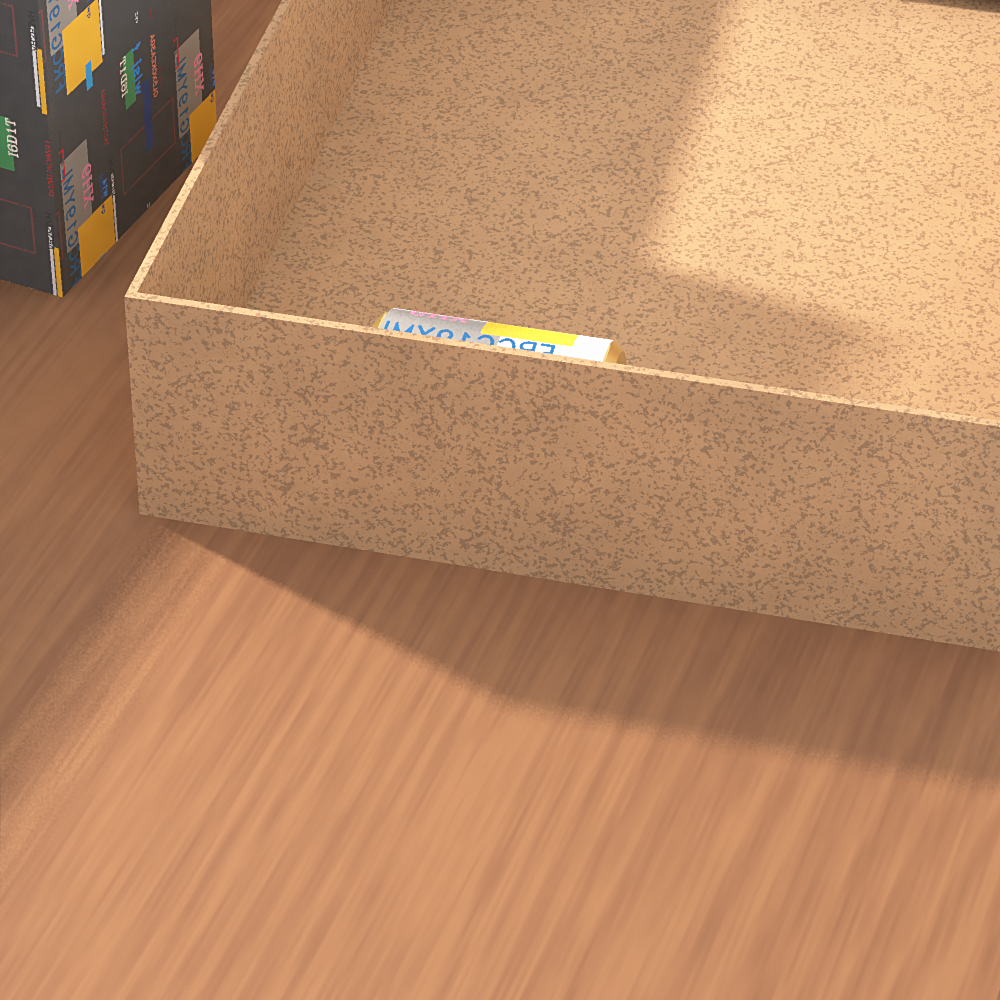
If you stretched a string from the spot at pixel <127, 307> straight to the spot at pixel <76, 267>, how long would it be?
0.21 m
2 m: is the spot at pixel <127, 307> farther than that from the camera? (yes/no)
No
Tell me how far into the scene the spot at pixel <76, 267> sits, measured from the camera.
1.58 m
